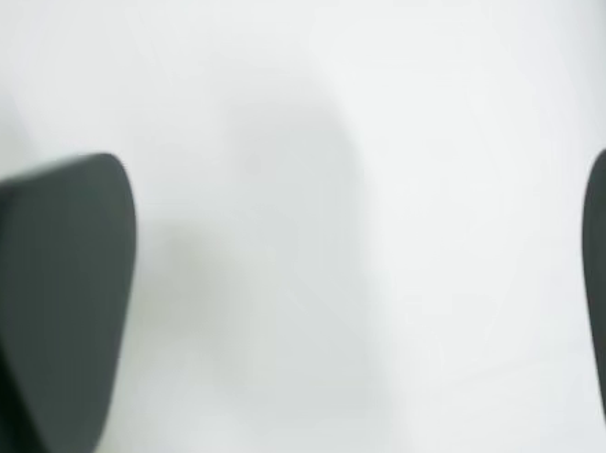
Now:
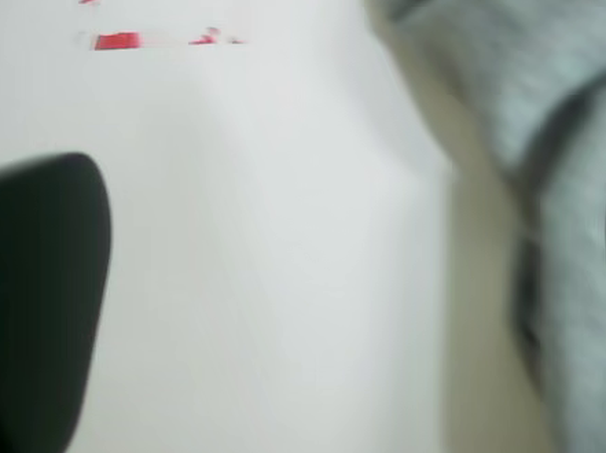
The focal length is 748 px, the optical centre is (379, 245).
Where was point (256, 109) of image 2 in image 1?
out of view
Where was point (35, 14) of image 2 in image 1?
out of view
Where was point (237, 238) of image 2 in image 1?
out of view
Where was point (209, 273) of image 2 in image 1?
out of view
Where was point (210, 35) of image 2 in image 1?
out of view
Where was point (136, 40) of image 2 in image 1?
out of view
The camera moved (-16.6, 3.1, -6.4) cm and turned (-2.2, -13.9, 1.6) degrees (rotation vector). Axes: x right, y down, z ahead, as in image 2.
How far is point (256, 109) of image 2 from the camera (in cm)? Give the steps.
Match in image 1: out of view, so can't triangulate
Estimated depth ≈ 31.6 cm
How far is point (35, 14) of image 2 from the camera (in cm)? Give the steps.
Match in image 1: out of view, so can't triangulate
Estimated depth ≈ 36.4 cm
